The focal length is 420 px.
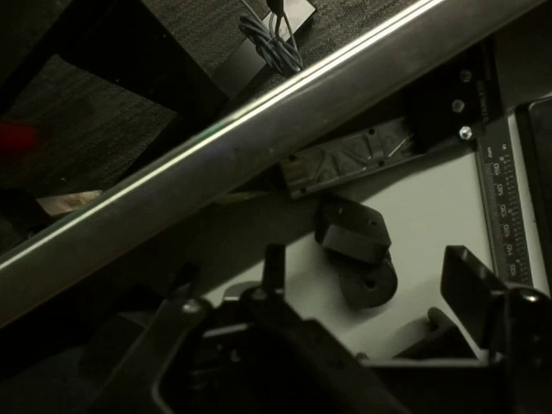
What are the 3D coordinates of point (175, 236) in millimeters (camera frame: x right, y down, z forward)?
(-49, 14, 206)

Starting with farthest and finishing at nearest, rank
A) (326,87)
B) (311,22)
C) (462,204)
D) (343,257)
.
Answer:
(311,22) → (462,204) → (343,257) → (326,87)

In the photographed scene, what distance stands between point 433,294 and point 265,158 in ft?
0.414

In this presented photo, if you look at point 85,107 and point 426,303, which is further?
point 85,107

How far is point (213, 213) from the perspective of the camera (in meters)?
0.204

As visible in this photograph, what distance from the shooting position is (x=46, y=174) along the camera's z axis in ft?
3.374

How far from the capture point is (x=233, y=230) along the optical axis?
8.07 inches

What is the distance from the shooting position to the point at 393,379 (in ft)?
0.288

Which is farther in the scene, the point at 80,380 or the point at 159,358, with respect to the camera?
the point at 80,380

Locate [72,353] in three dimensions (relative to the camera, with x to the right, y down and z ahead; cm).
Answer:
(-8.8, 6.4, 18.5)

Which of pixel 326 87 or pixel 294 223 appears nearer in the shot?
pixel 326 87

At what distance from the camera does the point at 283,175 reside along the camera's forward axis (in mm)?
188

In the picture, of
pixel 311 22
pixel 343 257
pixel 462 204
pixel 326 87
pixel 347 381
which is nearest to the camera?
pixel 347 381

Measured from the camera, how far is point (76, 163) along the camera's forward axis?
1022 mm

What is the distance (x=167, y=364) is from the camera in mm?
93

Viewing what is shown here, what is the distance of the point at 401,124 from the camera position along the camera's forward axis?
192mm

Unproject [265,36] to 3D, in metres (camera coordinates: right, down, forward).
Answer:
(-0.013, -0.222, 0.551)

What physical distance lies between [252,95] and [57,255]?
2.927ft

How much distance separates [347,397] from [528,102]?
175 mm

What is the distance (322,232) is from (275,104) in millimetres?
61

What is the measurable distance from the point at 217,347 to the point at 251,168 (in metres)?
0.054

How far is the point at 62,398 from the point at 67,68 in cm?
99.2

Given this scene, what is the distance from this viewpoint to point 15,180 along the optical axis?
1.034 m
